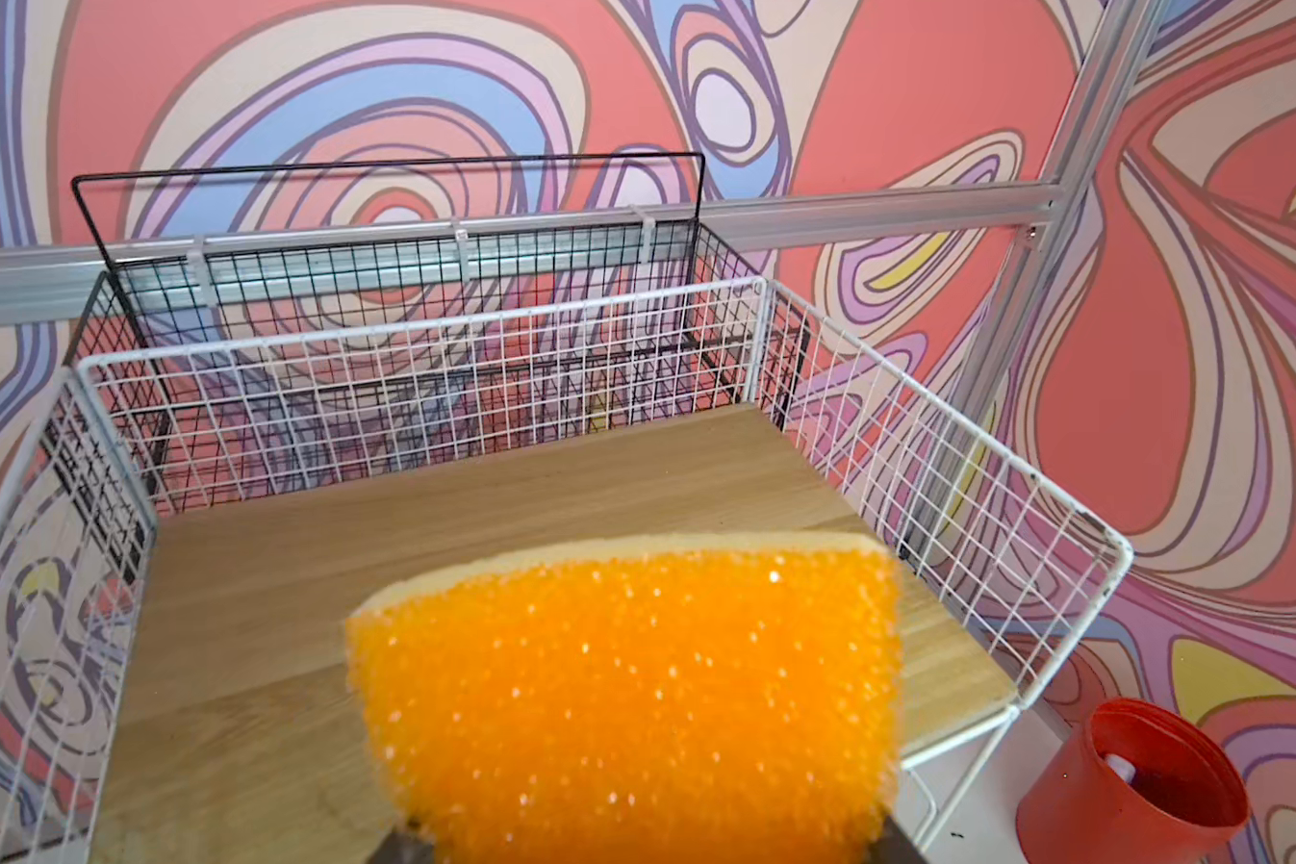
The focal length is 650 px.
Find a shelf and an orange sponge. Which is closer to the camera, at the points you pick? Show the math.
Shelf: at (233, 637), depth ≈ 22.9 cm
Orange sponge: at (622, 708), depth ≈ 7.5 cm
Comparison: 7.5 < 22.9
Answer: orange sponge
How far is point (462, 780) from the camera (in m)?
0.07
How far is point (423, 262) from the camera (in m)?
0.42
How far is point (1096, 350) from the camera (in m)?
0.65
